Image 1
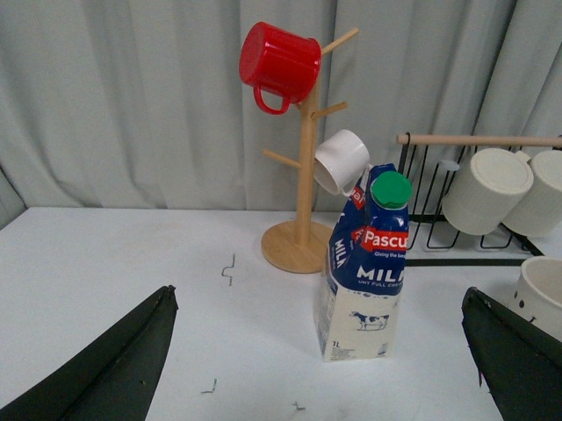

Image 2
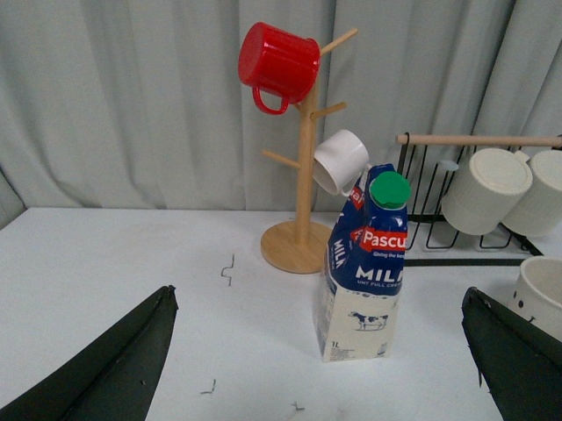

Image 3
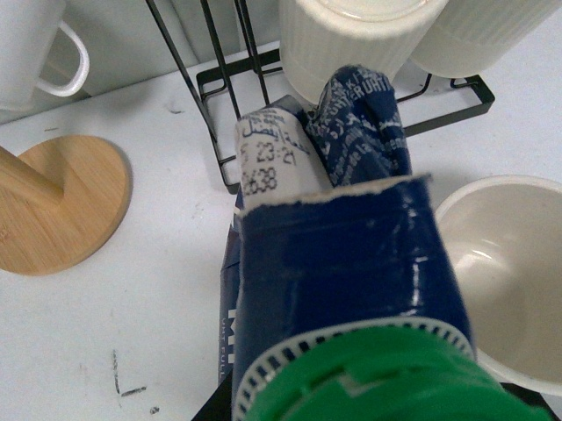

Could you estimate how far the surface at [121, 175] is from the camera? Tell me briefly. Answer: The camera depth at the surface at [121, 175] is 28.2cm.
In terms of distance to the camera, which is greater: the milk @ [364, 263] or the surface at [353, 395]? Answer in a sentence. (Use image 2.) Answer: In terms of distance to the camera, between the milk @ [364, 263] and the surface at [353, 395] the larger belongs to the surface at [353, 395].
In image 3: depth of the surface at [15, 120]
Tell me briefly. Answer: From the lens, the surface at [15, 120] is about 33.8cm away.
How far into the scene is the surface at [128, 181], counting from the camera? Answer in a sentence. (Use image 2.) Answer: Relative to the camera, the surface at [128, 181] sits at a depth of 59.1cm.
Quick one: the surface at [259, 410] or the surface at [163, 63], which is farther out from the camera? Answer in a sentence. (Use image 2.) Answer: Of the surface at [163, 63] and the surface at [259, 410], the camera is farther from the surface at [163, 63].
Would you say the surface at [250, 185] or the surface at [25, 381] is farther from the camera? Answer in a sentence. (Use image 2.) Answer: Between the surface at [25, 381] and the surface at [250, 185], the one that lies farther from the camera is the surface at [250, 185].
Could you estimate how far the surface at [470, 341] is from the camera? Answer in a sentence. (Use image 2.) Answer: The camera sees the surface at [470, 341] at a depth of 9.7cm.
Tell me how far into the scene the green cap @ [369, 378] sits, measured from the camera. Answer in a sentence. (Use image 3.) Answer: The estimated depth of the green cap @ [369, 378] from the camera is 4.7cm.
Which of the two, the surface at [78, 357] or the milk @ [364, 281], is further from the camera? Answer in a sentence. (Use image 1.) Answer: Of the surface at [78, 357] and the milk @ [364, 281], the one farther from the camera is the milk @ [364, 281].
